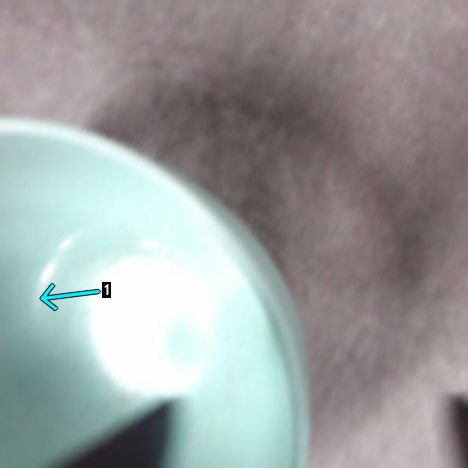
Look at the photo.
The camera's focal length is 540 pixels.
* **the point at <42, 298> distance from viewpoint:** 6.2 inches
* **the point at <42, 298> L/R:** left
